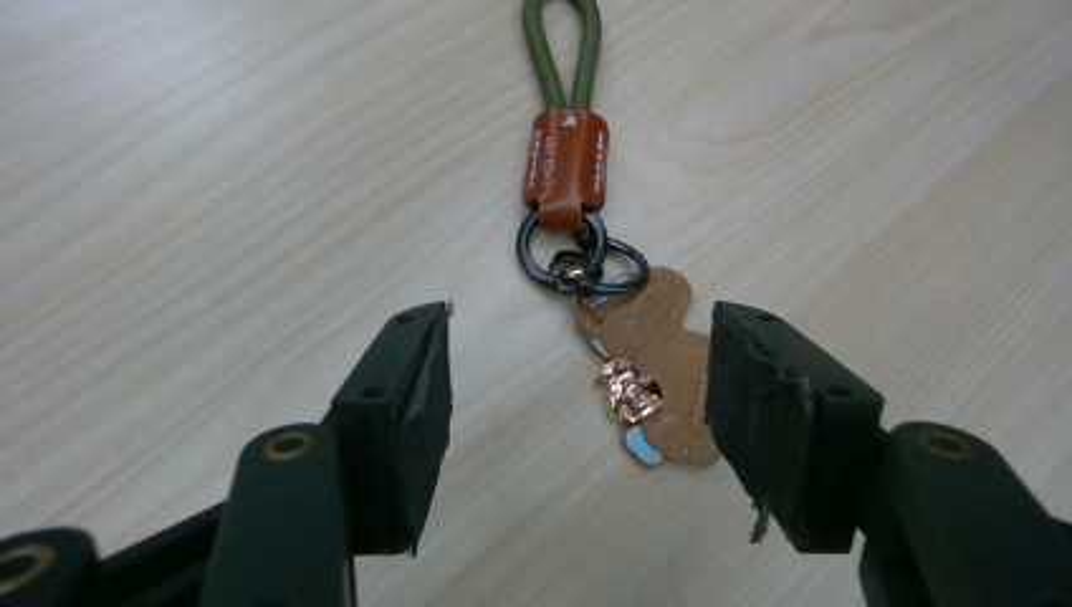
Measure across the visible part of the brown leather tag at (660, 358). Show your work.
Physical span ≈ 5.1 cm
Edges: (628, 296), (714, 462)
Span in the image = √((714 − 628)² + (462 − 296)²) = 187 px
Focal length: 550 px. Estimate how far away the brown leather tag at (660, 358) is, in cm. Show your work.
Depth = focal length × physical span / span in the image = 550 × 5.1 / 187 = 15.0 cm
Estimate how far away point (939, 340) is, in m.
0.167
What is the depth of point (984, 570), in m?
0.048
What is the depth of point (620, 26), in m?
0.198
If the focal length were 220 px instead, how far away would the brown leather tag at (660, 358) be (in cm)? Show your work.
Depth = focal length × physical span / span in the image = 220 × 5.1 / 187 = 6.0 cm
